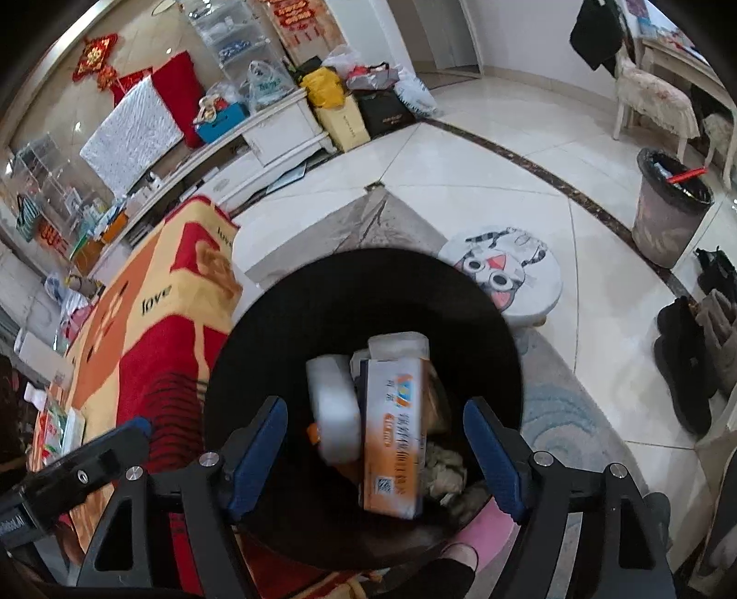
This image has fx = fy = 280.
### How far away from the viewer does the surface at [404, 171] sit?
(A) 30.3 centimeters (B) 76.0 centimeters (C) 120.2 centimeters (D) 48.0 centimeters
C

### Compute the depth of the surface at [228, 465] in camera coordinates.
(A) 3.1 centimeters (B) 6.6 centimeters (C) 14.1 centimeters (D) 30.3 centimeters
B

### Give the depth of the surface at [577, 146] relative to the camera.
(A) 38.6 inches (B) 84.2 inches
A

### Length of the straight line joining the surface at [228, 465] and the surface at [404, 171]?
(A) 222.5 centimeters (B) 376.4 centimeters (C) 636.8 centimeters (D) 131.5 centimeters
D

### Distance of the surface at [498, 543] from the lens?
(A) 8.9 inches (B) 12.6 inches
B

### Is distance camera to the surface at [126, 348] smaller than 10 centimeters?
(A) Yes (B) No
B

